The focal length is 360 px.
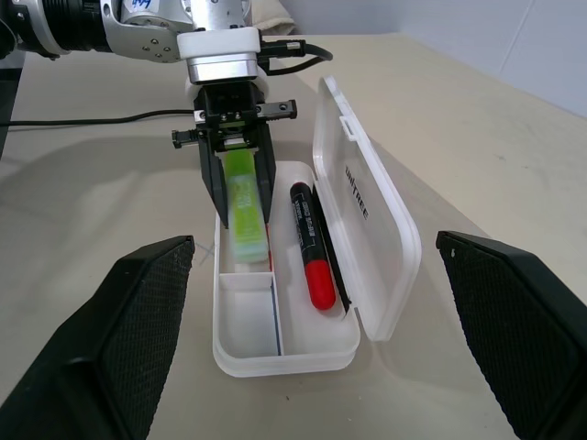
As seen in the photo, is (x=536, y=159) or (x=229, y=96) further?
(x=536, y=159)

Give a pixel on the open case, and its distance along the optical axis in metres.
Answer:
(368,230), 0.207 metres

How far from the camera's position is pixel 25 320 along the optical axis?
0.217m

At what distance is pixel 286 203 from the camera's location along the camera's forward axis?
30.8 cm

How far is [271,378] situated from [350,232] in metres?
0.104

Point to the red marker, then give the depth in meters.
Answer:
(310, 243), 0.256 meters

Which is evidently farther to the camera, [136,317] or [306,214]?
[306,214]

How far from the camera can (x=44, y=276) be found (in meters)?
0.242

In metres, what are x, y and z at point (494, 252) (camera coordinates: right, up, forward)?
(0.044, -0.007, 0.077)

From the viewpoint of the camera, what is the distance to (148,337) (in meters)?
0.070

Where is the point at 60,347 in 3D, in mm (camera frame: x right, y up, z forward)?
(-37, -21, 57)

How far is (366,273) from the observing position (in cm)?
21.6

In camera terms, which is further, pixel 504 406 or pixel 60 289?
pixel 60 289

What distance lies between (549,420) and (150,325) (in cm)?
7.3

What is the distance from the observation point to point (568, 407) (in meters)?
0.059

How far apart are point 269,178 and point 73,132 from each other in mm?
249

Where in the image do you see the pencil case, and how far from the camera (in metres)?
(283, 340), 0.217 metres

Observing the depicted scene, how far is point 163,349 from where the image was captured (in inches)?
3.05

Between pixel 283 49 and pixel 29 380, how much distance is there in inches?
9.74

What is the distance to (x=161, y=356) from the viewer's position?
0.077 meters
